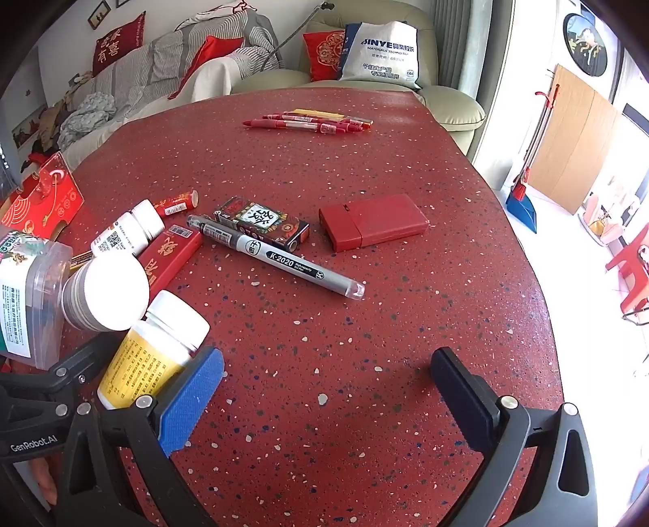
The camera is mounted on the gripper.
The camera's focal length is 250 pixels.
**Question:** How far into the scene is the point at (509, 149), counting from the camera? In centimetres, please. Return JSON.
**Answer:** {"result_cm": 98}

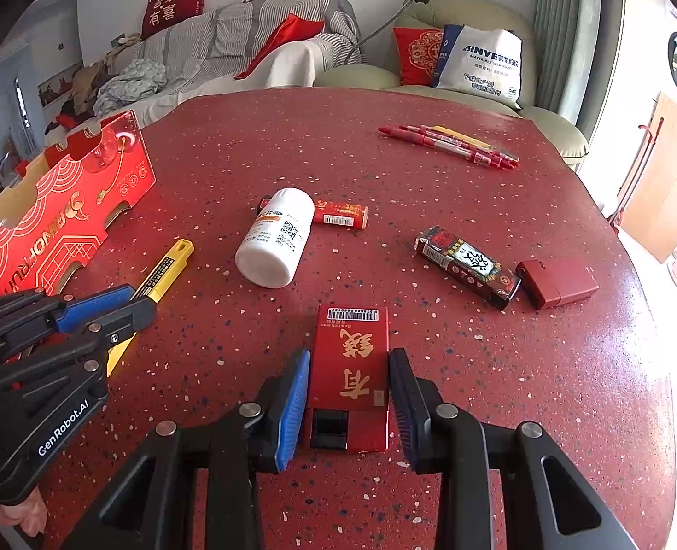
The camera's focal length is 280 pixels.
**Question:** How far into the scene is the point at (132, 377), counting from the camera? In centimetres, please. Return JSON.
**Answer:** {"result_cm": 12}

